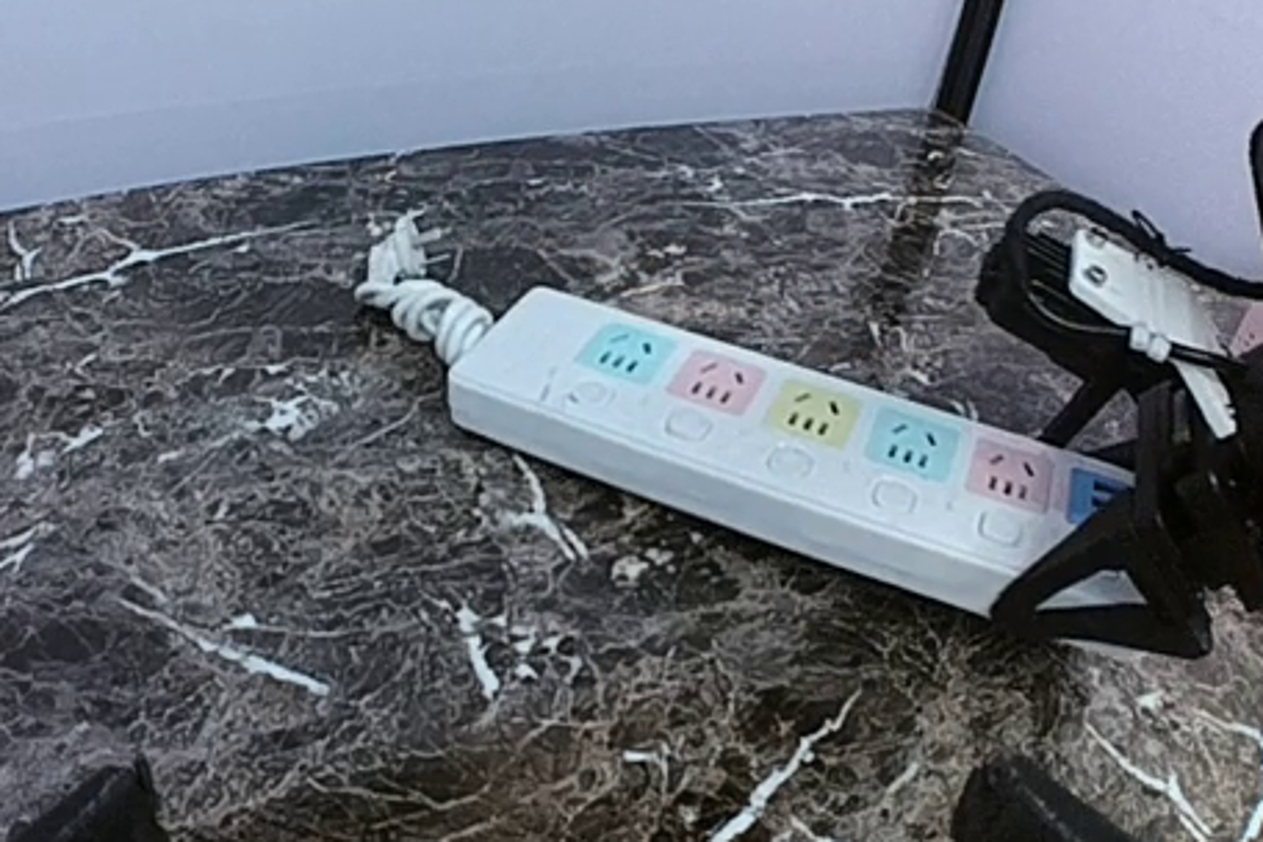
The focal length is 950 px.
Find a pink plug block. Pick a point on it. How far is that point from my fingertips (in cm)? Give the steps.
Where the fingertips would meet: pixel (574, 831), depth ≈ 9.2 cm
Pink plug block: pixel (718, 380), depth ≈ 38.7 cm
Forward = object depth − fingertip depth = 38.7 − 9.2 = 29.5 cm
Right of the fingertips ≈ 6.6 cm
Down from the fingertips ≈ -3.2 cm
Straight-line distance = √(forward² + right² + down²) = √(29.5² + 6.6² + (-3.2)²) = 30.4 cm
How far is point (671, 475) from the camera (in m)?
0.359
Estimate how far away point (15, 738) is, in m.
0.254
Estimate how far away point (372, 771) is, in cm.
27.1
